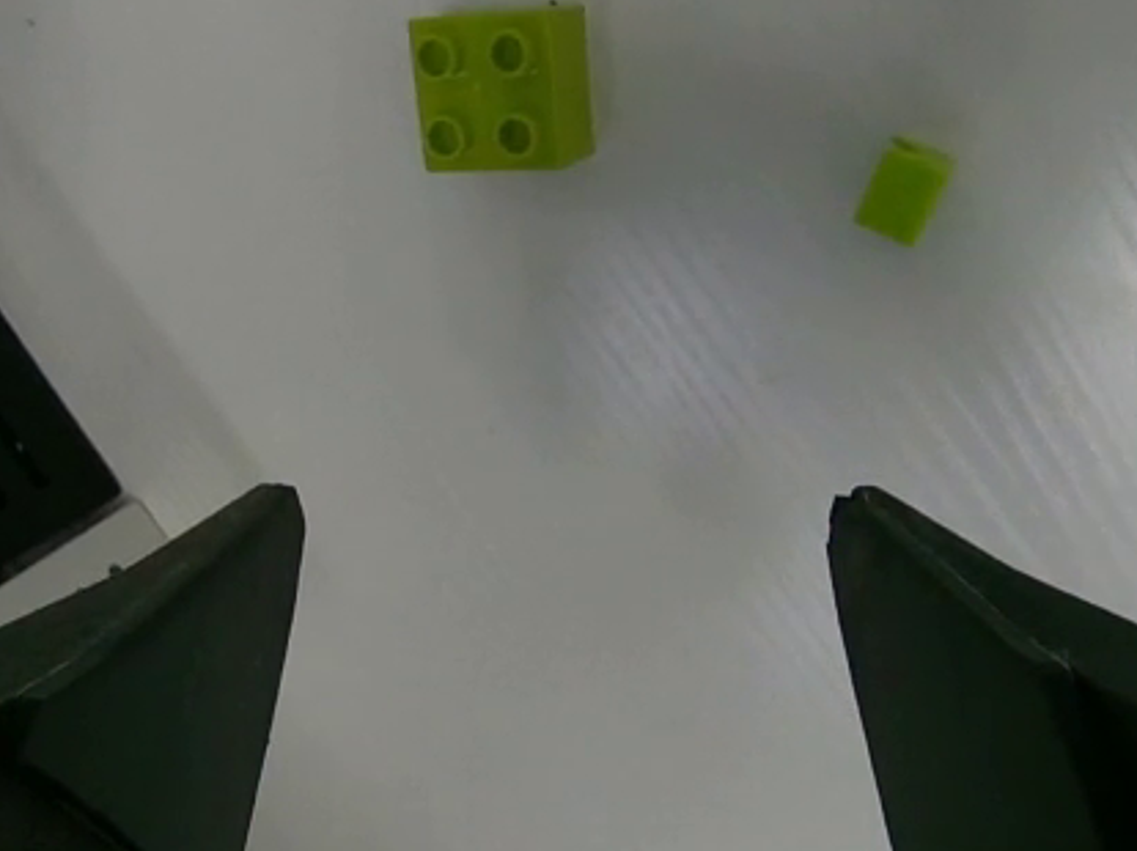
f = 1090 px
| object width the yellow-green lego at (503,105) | 3 cm |
